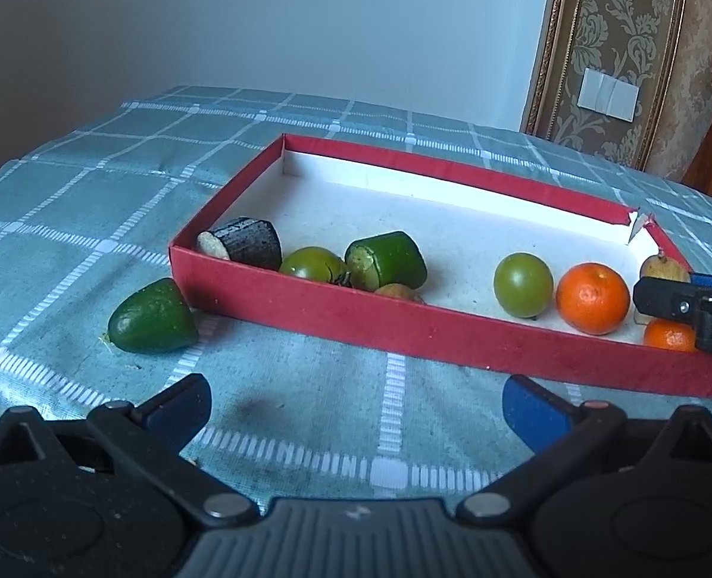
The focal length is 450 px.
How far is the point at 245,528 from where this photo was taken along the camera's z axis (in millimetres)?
57

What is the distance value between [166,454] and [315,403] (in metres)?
0.100

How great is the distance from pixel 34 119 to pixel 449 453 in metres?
0.998

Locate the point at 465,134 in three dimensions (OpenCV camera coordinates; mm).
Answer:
(149, -210, 567)

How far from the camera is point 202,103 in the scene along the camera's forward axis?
546mm

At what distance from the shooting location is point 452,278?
0.258m

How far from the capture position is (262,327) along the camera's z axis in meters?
0.206

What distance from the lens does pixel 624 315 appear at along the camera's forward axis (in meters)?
0.219

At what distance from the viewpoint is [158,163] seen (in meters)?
0.344

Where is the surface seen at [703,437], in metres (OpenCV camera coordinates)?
(0.078, 0.035, 0.073)

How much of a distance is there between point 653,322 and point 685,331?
0.073ft

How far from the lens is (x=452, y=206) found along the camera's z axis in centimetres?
33.8

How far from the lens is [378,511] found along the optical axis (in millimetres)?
61

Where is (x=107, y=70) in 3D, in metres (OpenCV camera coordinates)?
(-0.494, -0.427, 0.701)

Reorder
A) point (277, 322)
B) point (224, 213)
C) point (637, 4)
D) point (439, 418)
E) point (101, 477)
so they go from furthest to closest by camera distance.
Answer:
point (637, 4), point (224, 213), point (277, 322), point (439, 418), point (101, 477)

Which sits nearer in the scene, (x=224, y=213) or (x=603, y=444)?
(x=603, y=444)

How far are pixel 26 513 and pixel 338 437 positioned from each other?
0.406 ft

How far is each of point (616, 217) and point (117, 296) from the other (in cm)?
37.5

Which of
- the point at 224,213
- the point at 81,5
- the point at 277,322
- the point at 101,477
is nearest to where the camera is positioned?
the point at 101,477

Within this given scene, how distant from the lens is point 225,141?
1.362ft

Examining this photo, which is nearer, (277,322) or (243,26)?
(277,322)
